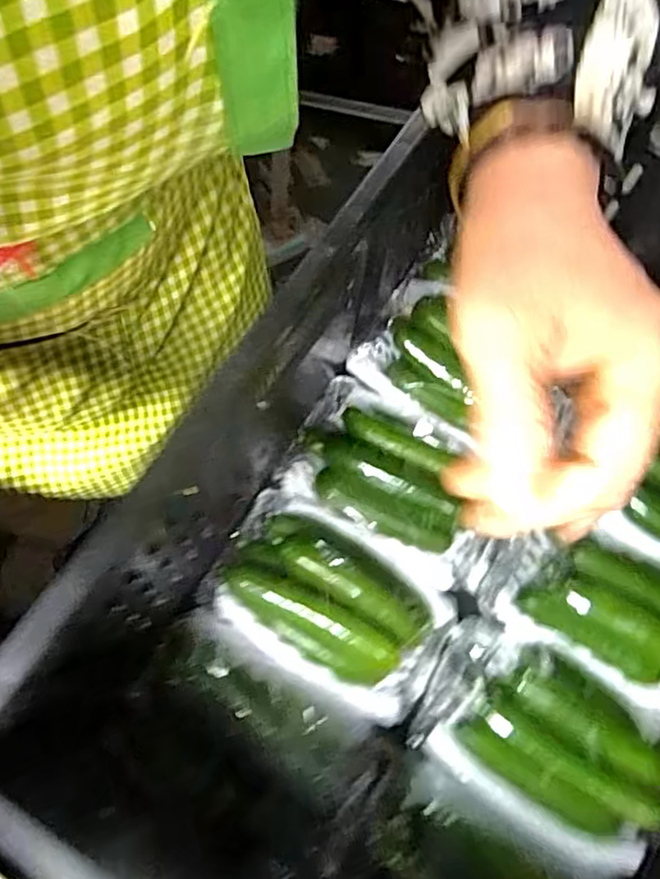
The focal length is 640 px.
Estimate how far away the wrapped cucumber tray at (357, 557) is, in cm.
46.4
